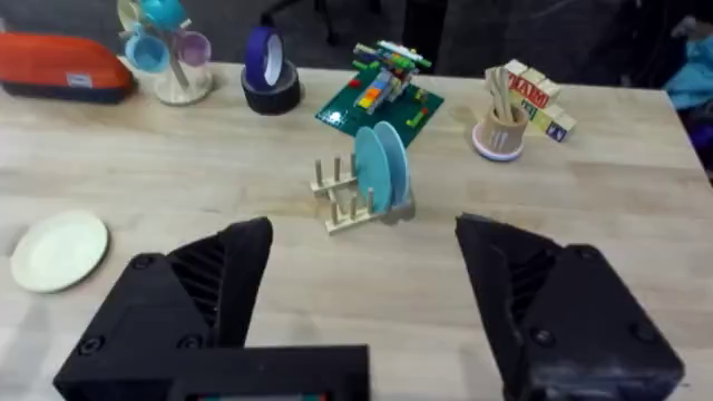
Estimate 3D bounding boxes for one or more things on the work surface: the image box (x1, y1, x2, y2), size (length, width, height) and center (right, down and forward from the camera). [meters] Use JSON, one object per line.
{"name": "black tape roll", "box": [241, 60, 301, 115], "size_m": [0.093, 0.063, 0.048], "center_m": [-0.135, -0.178, 0.673]}

